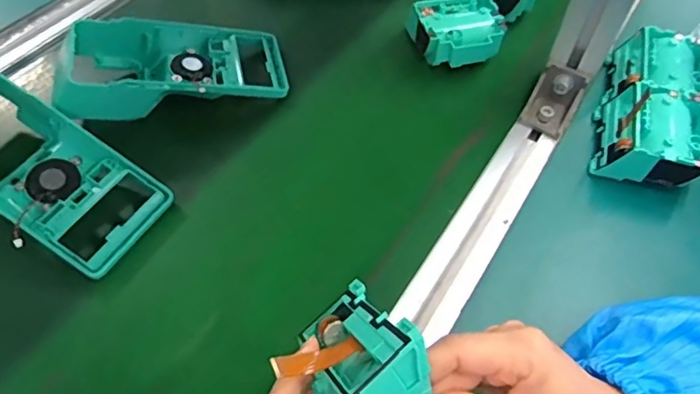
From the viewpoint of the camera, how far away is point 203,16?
1.785 ft

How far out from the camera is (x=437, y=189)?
15.96 inches

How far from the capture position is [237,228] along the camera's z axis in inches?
15.77

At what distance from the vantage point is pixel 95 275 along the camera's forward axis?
1.173ft

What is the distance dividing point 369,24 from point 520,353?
1.222ft

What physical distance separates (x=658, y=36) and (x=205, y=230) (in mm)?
409

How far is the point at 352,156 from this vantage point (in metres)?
0.427

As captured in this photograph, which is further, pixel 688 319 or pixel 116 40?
pixel 116 40

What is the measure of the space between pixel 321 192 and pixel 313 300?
8.9 centimetres

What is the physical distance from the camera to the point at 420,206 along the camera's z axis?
1.304ft

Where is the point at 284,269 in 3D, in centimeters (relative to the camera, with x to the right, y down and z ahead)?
(-4.6, 5.2, 37.9)

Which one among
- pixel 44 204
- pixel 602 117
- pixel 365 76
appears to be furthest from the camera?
pixel 365 76

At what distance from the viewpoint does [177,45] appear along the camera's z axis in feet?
1.524

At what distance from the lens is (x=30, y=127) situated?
1.423 ft

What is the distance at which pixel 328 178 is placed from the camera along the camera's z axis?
0.419 m

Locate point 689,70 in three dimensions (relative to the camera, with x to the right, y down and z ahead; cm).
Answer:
(27.8, -10.4, 42.2)

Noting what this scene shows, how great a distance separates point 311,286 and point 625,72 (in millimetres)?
318

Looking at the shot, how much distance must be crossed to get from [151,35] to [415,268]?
30.3cm

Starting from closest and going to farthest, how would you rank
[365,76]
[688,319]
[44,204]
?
[688,319]
[44,204]
[365,76]

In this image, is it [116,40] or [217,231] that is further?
[116,40]

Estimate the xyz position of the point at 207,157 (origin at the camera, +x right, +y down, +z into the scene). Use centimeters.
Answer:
(-11.8, -3.3, 43.7)

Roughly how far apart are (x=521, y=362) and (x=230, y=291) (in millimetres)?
209
